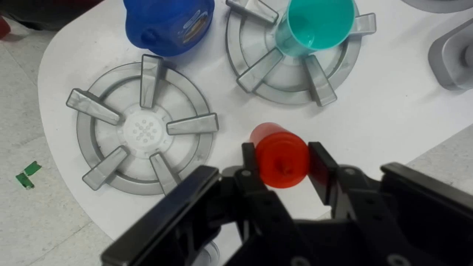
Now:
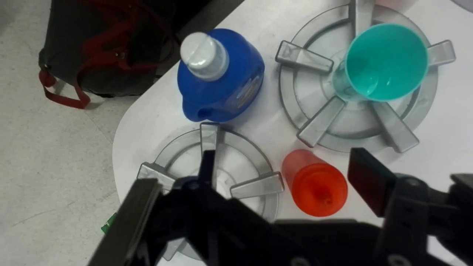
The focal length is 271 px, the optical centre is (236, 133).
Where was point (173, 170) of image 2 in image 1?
[109, 102]
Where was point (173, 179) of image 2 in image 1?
[108, 110]
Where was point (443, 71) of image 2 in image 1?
[365, 42]
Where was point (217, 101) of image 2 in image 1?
[162, 22]
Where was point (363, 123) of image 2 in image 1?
[295, 79]
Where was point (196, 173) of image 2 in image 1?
[133, 107]
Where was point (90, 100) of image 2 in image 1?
[10, 30]
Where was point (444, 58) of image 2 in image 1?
[367, 29]
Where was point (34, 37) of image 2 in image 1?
out of view
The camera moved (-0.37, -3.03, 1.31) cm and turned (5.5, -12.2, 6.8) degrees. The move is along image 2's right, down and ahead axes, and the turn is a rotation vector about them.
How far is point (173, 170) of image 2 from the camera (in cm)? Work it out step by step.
In image 1: (109, 102)
Lens distortion: small
With the camera's turn undone = (109, 102) rotated by (-5.5, 12.2, -6.8) degrees = (173, 140)
Shift in y = 140 - 170 = -30 px
Pixels from centre = 140 - 133 = 7 px
Depth = (focal length * move down - pixels from centre * move ahead) / shift = (271 * (-3.03) - 7 * 1.31) / (-30) = (-821.13 - 9.17) / (-30) = -830.3 / (-30) = 27.7 cm
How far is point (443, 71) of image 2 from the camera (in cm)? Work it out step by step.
In image 1: (365, 42)
Lens distortion: small
With the camera's turn undone = (365, 42) rotated by (-5.5, 12.2, -6.8) degrees = (427, 41)
Shift in y = 41 - 71 = -30 px
Pixels from centre = 41 - 133 = -92 px
Depth = (focal length * move down - pixels from centre * move ahead) / shift = (271 * (-3.03) - (-92) * 1.31) / (-30) = (-821.13 - (-120.52)) / (-30) = -700.61 / (-30) = 23.4 cm
